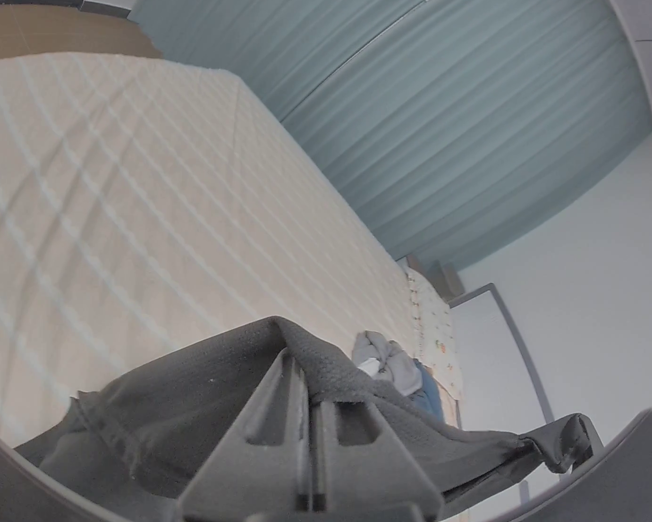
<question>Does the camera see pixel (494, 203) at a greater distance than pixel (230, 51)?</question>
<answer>Yes.</answer>
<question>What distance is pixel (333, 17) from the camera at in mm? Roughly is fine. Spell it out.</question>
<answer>Nine hundred eighty-one millimetres.</answer>
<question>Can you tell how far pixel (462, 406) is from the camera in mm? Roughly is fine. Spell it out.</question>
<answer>One thousand one hundred one millimetres.</answer>
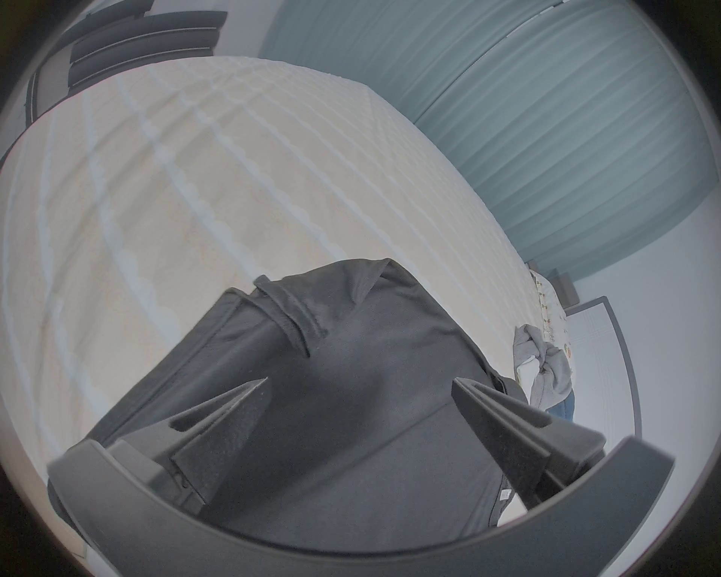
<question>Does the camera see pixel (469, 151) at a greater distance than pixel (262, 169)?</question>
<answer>Yes.</answer>
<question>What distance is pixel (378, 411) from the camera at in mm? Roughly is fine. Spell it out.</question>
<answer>One hundred fifty millimetres.</answer>
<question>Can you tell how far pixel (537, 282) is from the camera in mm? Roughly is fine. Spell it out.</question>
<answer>Nine hundred twenty-nine millimetres.</answer>
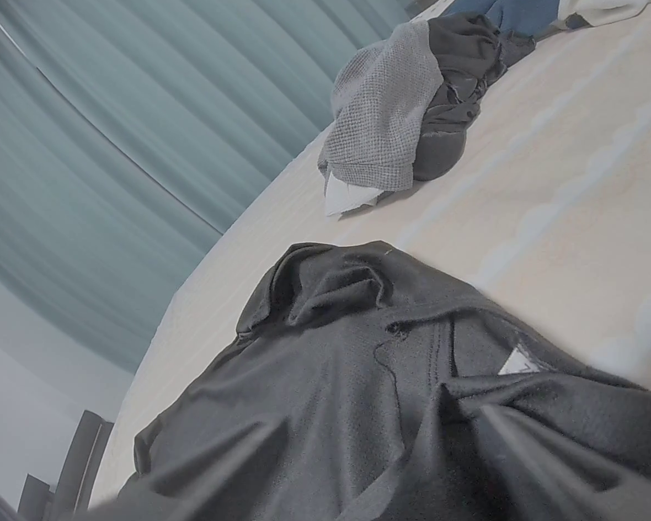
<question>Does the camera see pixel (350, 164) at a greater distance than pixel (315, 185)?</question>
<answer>No.</answer>
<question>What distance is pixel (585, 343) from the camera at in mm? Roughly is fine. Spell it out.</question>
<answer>Seventy-five millimetres.</answer>
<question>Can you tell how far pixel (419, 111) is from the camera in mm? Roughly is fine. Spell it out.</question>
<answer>Two hundred twenty-seven millimetres.</answer>
